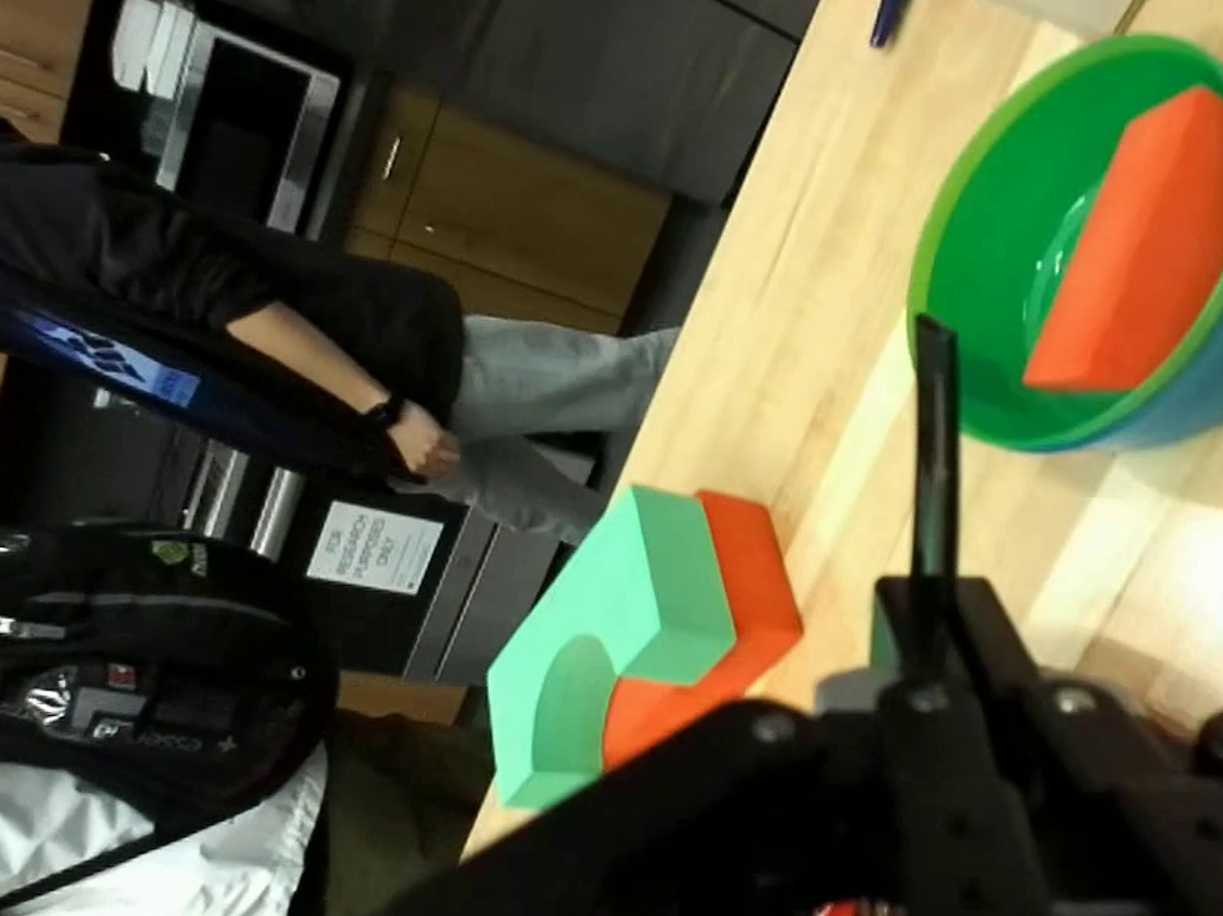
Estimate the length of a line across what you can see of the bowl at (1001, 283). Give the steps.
True span ~ 12.2 cm
Edges: (1030, 80), (1191, 437)
Apparent span = sqrt((1191 - 1030)**2 + (437 - 80)**2) = 392 px
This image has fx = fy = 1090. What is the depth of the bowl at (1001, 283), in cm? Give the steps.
Depth = focal length * true span / apparent span = 1090 * 12.2 / 392 = 33.9 cm
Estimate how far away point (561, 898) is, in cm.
9.1
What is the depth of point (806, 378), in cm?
49.9
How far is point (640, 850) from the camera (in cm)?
9.7
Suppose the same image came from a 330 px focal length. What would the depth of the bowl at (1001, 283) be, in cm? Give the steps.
Depth = focal length * true span / apparent span = 330 * 12.2 / 392 = 10.3 cm
